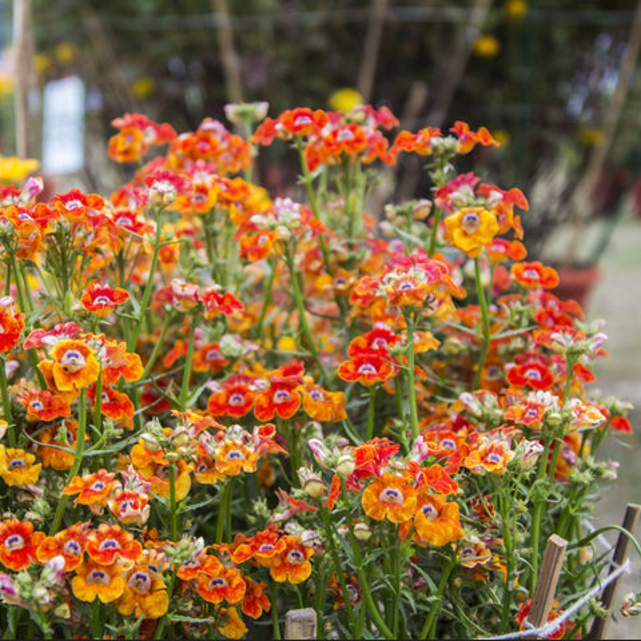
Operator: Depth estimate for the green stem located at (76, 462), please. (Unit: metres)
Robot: 0.516 metres
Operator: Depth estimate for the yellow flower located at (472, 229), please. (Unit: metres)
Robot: 0.575 metres
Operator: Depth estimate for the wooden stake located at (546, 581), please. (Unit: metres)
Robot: 0.519 metres
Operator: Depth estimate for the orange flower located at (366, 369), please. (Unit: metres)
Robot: 0.559 metres
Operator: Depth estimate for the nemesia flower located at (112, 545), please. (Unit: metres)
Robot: 0.488 metres
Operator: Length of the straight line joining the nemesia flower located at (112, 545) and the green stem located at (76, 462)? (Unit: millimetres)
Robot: 46 millimetres
